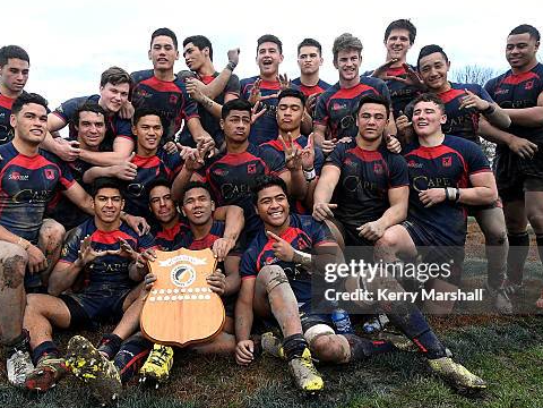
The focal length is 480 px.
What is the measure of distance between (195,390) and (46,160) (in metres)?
2.61

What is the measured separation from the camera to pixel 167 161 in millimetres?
5434

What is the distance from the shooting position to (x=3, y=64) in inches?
210

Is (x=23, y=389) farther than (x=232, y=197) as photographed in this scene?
No

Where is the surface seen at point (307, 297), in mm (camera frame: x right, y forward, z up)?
(308, 4232, -813)

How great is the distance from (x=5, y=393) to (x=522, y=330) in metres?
4.43

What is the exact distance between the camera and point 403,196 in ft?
16.2

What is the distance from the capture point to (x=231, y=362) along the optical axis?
3976 millimetres

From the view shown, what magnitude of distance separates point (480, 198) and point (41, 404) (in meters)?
4.32

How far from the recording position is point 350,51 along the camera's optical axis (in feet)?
18.5

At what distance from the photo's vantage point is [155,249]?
14.8ft

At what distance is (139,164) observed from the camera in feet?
16.9

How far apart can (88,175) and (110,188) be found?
64 cm

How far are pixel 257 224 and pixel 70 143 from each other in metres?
2.15

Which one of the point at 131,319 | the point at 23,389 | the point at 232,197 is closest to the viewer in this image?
the point at 23,389

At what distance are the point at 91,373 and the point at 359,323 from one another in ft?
8.83

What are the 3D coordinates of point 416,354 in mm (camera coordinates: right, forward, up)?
(1192, 4034, -1232)

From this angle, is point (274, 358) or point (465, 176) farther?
point (465, 176)

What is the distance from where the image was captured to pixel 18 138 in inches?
175

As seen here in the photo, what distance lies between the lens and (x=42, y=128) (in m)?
4.44

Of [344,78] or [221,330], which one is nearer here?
[221,330]

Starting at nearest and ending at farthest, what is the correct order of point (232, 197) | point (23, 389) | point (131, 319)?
point (23, 389) < point (131, 319) < point (232, 197)

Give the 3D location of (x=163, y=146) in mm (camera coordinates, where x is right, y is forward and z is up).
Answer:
(-1247, 5516, 659)
